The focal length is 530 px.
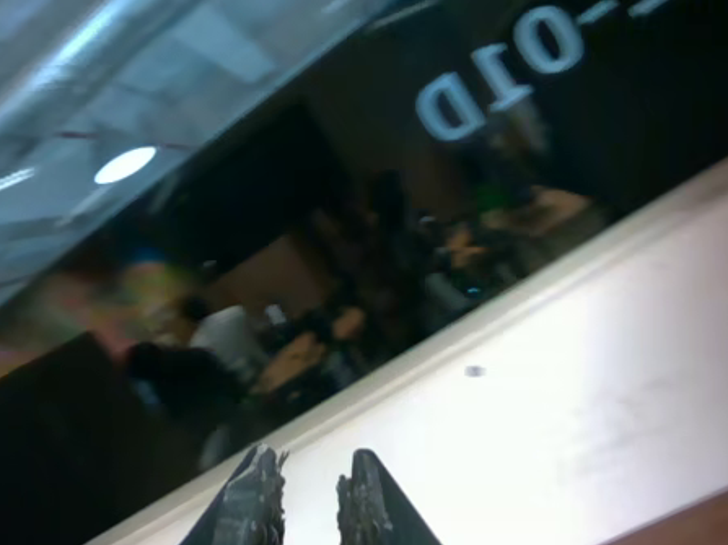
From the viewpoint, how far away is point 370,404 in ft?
2.600

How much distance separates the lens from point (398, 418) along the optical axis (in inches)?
31.19

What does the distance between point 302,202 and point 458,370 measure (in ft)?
1.150

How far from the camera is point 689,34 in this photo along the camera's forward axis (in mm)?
723

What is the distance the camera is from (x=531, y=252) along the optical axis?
791mm

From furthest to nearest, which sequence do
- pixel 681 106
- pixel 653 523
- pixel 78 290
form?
pixel 78 290 > pixel 653 523 > pixel 681 106

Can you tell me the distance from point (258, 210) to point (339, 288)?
0.605ft

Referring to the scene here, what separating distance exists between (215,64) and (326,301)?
41.5 cm

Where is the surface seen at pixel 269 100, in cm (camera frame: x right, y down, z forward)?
(-14.8, -26.8, 81.3)

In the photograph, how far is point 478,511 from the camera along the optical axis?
0.815 metres

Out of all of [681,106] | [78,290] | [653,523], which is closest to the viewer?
[681,106]

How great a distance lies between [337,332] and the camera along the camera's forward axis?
2.832ft

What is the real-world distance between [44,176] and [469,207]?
0.728 metres

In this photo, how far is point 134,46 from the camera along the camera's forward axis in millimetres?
825

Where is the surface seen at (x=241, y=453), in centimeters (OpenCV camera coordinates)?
(-20.7, 30.6, 87.5)

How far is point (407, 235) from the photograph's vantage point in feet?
2.693

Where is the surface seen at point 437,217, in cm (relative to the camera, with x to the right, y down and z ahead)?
(10.8, -8.3, 80.8)

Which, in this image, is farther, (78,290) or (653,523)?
(78,290)

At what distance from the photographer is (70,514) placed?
949 mm

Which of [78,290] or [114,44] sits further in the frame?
[78,290]

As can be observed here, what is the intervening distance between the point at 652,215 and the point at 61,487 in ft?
3.598

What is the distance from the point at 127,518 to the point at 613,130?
1.014 m

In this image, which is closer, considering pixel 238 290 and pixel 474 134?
pixel 474 134
